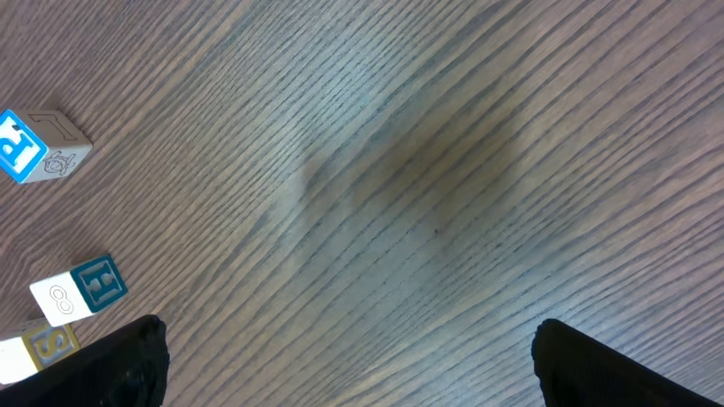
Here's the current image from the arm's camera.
Along the tool axis, the wooden cube located at (36, 344) sits beyond the tool tip by 10 cm.
In the eye-in-hand camera, the up/down gap between the gripper's aim and the wooden cube located at (36, 344) is 11 cm down.
The side offset from the fingertips to the blue-faced cube located at (46, 146) works out to 18 cm left.
Seen from the wrist camera, the wooden cube located at (36, 344) is offset from the fingertips by 21 cm left.
Along where the gripper points, the separation between its tips and the blue-faced cube located at (46, 146) is 12 cm.
